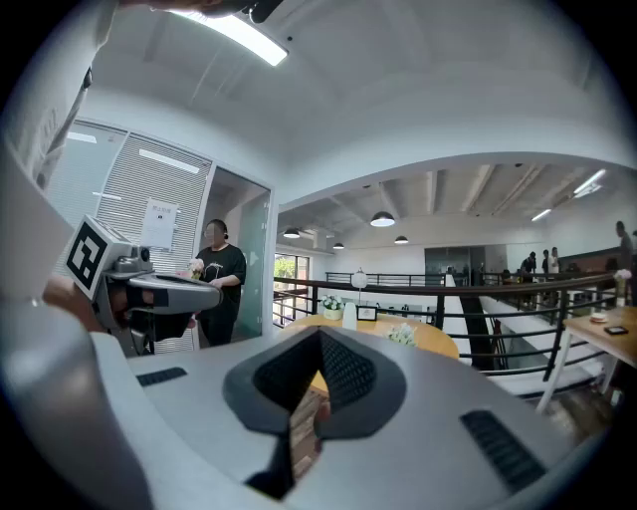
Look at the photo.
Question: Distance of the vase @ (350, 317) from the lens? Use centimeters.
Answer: 69.8 centimeters

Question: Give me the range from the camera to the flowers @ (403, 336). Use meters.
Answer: 0.560 meters

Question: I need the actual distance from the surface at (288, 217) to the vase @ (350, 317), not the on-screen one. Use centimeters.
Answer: 549.6 centimeters

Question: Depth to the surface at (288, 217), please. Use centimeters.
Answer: 572.9 centimeters

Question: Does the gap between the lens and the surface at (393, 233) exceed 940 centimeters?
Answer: no

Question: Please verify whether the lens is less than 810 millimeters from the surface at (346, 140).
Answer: no

